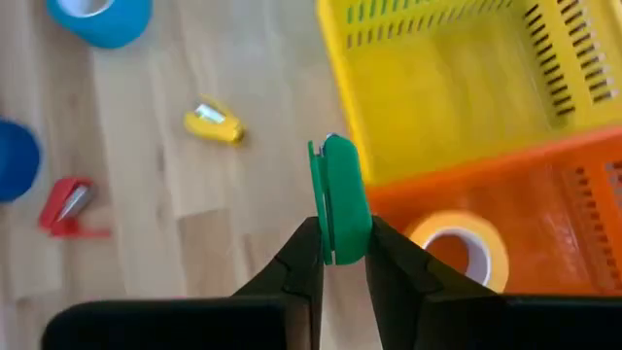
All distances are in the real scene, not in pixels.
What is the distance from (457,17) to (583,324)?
0.23 meters

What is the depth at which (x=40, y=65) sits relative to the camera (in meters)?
0.24

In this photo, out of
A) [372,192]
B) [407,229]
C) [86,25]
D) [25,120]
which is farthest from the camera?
[25,120]

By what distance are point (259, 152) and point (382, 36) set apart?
11.6 cm

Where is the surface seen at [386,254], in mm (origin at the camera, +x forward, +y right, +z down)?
(77, 17, 19)

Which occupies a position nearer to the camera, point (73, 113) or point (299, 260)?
point (299, 260)

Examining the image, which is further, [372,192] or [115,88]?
[115,88]

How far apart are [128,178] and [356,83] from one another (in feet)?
0.58

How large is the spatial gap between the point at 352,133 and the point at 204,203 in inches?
4.77

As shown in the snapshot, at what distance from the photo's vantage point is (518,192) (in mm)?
208

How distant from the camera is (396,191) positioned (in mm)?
158

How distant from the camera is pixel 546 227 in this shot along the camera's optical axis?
205mm

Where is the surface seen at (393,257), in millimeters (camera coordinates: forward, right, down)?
(75, 18, 19)

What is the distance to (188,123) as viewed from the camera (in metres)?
0.21

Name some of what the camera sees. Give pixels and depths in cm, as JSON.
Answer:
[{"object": "small green stapler", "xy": [338, 198], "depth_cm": 9.4}, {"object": "yellow basket", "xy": [457, 79], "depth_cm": 21.9}]

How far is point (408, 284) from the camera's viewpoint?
64 millimetres

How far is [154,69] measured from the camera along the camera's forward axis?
0.23 metres

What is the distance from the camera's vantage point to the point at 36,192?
0.749 feet
